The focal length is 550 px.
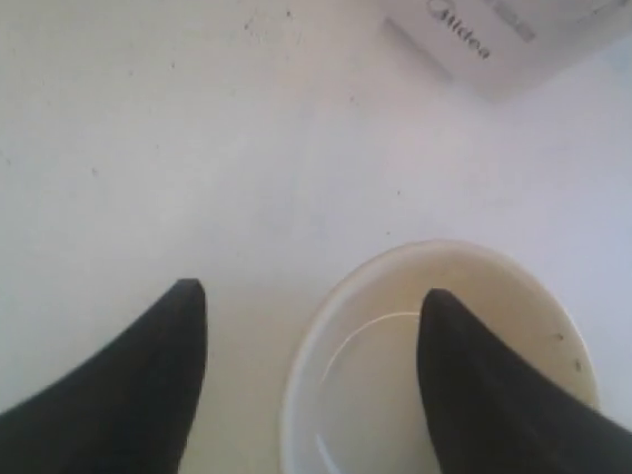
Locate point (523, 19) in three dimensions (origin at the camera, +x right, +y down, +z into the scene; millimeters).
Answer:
(74, -78, 192)

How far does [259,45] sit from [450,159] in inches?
4.36

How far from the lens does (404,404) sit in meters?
0.238

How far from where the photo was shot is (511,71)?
22.5 centimetres

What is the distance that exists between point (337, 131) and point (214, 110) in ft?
0.195

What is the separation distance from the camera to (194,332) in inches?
3.96

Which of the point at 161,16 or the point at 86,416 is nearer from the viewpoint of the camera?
the point at 86,416

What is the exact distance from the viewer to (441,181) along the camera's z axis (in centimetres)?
27.3

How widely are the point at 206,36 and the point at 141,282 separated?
119 mm

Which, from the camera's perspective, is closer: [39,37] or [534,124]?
[39,37]

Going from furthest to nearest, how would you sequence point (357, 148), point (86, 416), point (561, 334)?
point (357, 148), point (561, 334), point (86, 416)

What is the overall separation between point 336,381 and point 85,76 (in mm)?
171

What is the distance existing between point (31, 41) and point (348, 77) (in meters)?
0.144

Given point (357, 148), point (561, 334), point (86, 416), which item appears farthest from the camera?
point (357, 148)

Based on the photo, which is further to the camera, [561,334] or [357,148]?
[357,148]

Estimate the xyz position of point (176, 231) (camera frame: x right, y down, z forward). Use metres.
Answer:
(-0.060, -0.002, 0.237)

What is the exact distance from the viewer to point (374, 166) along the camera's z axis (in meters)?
0.266

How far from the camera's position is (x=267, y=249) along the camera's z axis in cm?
24.5

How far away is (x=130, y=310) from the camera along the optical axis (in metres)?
0.227

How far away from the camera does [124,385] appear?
0.081 metres

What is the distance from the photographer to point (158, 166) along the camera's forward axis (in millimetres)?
241

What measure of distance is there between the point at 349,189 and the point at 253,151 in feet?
0.161

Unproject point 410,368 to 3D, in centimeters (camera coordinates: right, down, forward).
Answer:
(4.1, 5.7, 24.2)
